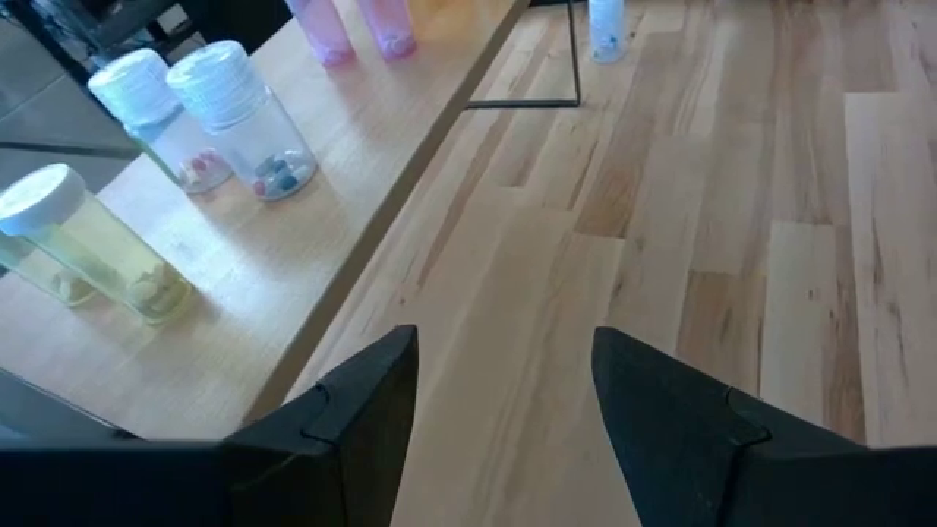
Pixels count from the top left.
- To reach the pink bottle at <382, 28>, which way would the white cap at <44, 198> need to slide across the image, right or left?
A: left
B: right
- B
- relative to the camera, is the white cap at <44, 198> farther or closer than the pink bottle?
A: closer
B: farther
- A
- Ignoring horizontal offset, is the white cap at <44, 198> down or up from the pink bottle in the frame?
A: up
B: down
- B
